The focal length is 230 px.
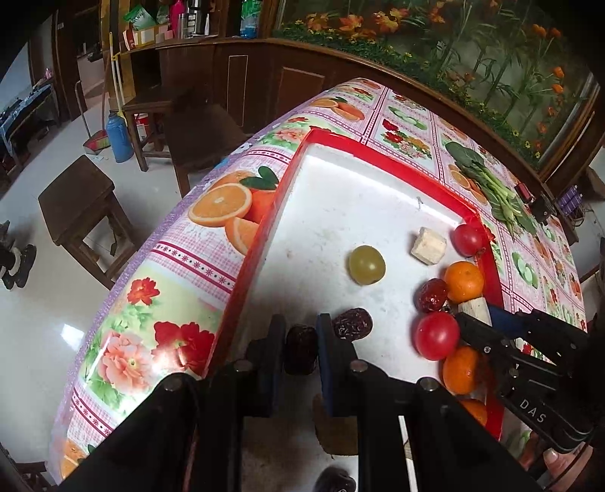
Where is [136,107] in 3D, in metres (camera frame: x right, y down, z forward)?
(-0.823, -0.773, 0.757)

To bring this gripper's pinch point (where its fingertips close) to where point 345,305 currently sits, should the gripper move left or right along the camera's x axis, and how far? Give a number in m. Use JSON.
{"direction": "right", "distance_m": 0.029}

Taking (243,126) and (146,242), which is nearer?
(146,242)

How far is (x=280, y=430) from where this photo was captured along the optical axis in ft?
0.32

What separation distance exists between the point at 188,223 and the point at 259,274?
6.3 cm

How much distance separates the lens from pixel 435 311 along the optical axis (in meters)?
0.14

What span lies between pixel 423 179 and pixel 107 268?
1186 mm

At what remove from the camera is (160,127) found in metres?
1.07

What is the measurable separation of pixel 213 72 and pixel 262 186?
47.46 inches

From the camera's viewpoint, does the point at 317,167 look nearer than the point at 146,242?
No

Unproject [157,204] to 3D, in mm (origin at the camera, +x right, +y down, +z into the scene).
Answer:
(-741, -293, 1024)

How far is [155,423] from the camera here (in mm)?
44

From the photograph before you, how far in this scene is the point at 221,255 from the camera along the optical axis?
13.8 centimetres

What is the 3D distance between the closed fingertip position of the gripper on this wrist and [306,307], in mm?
10

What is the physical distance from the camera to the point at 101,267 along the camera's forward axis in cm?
79.6

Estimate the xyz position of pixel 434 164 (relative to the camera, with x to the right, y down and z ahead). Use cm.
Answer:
(19.7, -14.1, 27.7)

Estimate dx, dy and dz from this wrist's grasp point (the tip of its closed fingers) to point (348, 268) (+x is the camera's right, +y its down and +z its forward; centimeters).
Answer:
(3.3, -2.9, 2.4)

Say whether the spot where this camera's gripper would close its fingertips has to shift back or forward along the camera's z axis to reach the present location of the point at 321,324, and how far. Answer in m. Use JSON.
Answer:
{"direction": "back", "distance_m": 0.025}

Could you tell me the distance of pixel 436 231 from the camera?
7.84 inches

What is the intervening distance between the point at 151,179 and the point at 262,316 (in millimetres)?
1386

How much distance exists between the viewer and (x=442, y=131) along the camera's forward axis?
1.203 ft

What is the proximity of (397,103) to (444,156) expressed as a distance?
0.18 metres

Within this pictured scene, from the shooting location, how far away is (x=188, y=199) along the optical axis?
0.17m

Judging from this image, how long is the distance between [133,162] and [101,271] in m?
0.89

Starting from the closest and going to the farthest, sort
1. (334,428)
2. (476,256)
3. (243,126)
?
(334,428), (476,256), (243,126)

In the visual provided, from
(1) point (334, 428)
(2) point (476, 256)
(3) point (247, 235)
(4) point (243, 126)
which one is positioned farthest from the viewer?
(4) point (243, 126)

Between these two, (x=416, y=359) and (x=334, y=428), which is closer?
(x=334, y=428)
